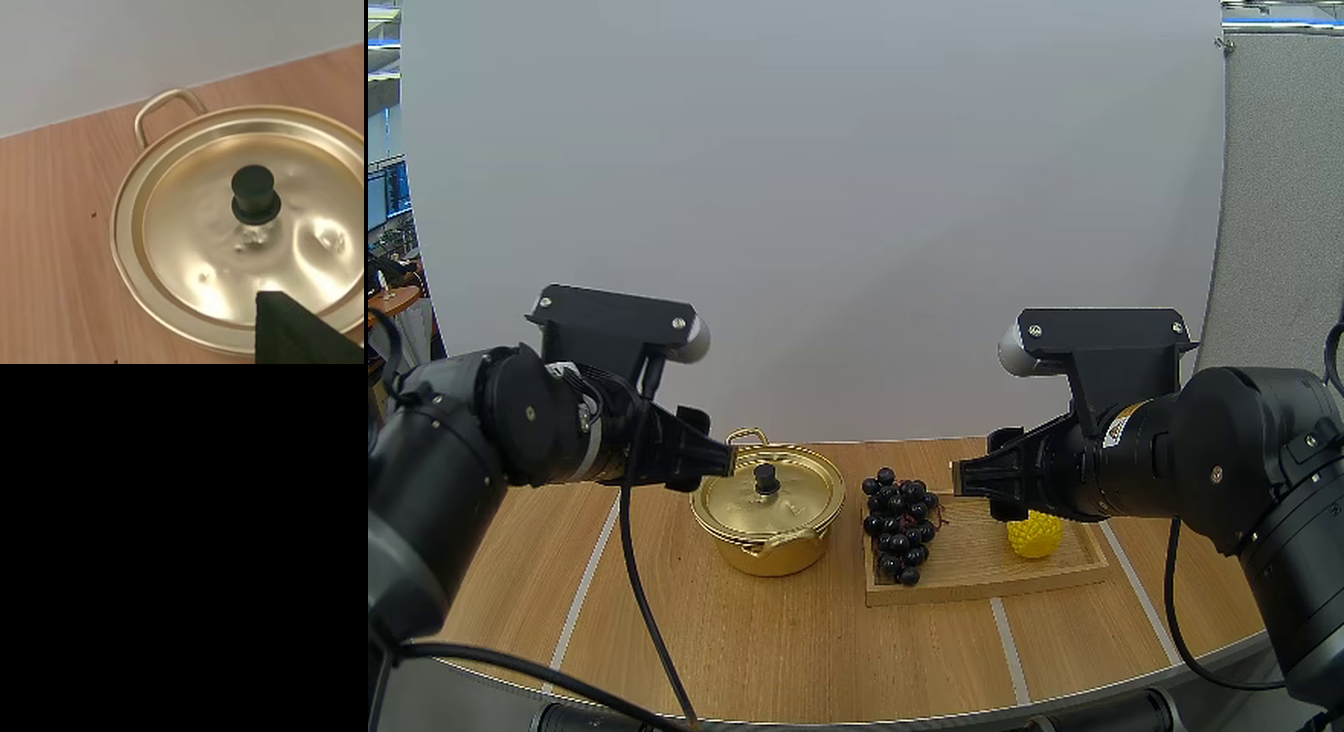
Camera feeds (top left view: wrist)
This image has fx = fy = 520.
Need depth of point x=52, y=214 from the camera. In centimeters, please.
Somewhere near 41.2 cm.

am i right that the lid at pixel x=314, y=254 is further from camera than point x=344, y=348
Yep.

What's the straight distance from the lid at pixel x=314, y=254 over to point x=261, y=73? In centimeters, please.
Around 24.6 cm.

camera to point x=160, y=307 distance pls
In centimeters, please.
26.8 cm, roughly.

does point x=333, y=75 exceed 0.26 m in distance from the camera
Yep.

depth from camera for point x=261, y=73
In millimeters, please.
I'd say 477 mm.

